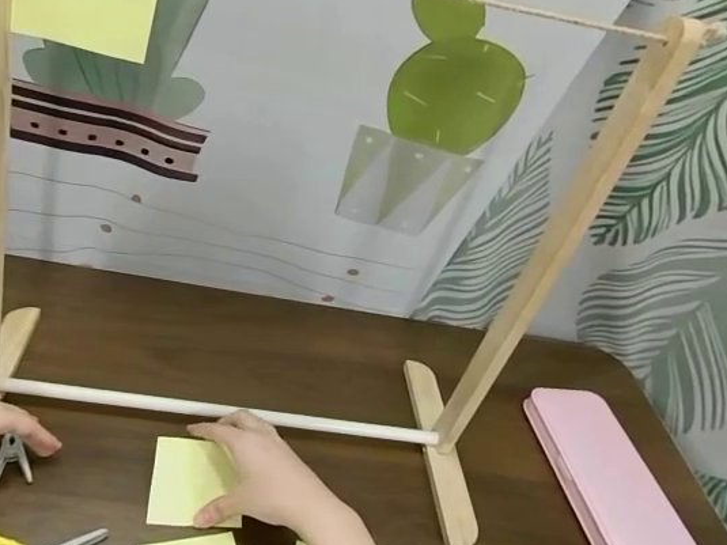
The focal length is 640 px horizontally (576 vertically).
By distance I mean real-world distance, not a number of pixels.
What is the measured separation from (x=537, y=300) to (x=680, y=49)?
0.704 ft

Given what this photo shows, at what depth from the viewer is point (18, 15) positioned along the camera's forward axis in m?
0.325

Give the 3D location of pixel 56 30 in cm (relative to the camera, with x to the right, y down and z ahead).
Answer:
(-17.3, -15.2, 33.4)

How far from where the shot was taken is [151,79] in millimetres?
542

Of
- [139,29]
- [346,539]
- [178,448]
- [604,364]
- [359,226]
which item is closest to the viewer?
[139,29]

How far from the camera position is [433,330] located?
0.814 metres

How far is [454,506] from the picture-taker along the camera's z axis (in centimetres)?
59.5

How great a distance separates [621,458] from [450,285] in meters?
0.259

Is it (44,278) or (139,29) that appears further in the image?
(44,278)

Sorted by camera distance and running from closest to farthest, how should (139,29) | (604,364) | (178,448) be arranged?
(139,29), (178,448), (604,364)

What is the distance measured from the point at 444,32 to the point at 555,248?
0.717ft

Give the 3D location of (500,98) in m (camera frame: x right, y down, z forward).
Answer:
(0.120, -0.173, 0.579)

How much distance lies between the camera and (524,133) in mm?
621

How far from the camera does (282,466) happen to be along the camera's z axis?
49.3 cm

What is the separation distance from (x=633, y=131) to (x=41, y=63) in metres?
0.473

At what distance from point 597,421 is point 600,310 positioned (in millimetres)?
172

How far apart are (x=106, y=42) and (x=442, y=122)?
1.087ft

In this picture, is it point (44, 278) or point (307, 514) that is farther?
point (44, 278)

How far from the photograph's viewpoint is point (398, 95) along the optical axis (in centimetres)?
56.9

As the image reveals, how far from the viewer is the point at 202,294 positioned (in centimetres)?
73.6

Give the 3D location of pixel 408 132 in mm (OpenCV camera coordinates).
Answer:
(41, -146, 597)

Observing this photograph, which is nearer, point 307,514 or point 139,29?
point 139,29

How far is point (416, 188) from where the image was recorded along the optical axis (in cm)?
65.0
